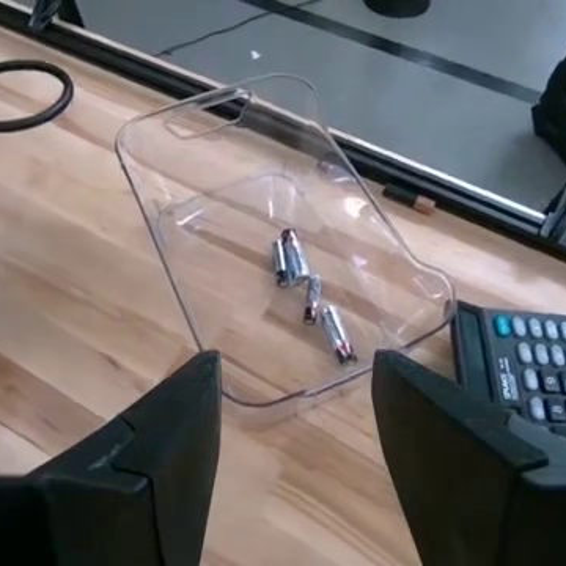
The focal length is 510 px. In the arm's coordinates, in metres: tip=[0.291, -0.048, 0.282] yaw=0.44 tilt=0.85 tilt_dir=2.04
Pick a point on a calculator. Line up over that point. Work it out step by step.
Calculator: at (535, 356)
Going straight down, the gripper lands at: (284, 500)
Error right in the image ≈ 0.201 m
Error up in the image ≈ 0.103 m
Image right, in the arm's axes = (cos(yaw), sin(yaw)) = (cos(0.44), sin(0.44)) = (0.905, 0.426)
Image up, in the arm's axes = (-sin(yaw), cos(yaw)) = (-0.426, 0.905)
Move = error right · image right + error up · image up = 0.201 · (0.905, 0.426) + 0.103 · (-0.426, 0.905) = (0.138, 0.179) m
New position = tip + move = (0.291, -0.048) + (0.138, 0.179) = (0.429, 0.131) m
Length of the move = √(0.138² + 0.179²) = 0.226 m
Lined up already (within 0.02 m)? 0.226 ≥ 0.02, so no
